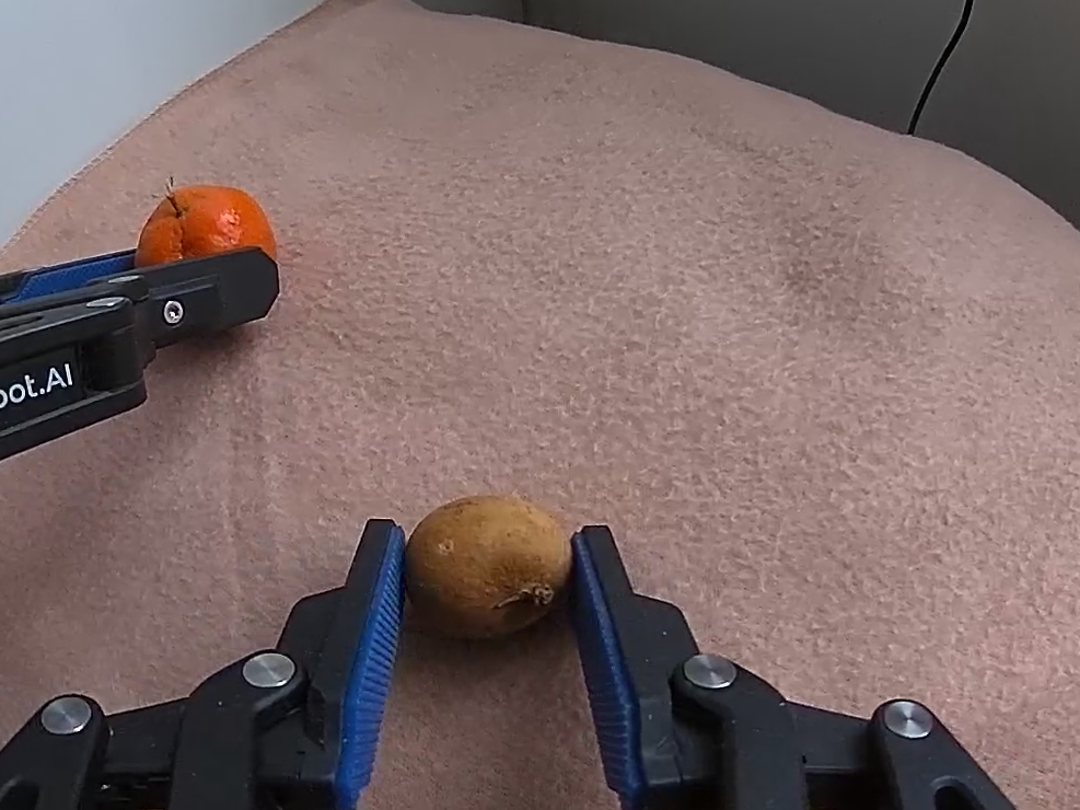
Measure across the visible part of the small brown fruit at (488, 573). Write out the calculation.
Real span ≈ 2.5 cm
Edge pixels: (488, 495), (488, 639)
Span in the image = 639 - 495 = 144 px
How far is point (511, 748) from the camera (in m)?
0.107
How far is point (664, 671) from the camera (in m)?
0.078
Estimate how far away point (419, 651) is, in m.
0.120
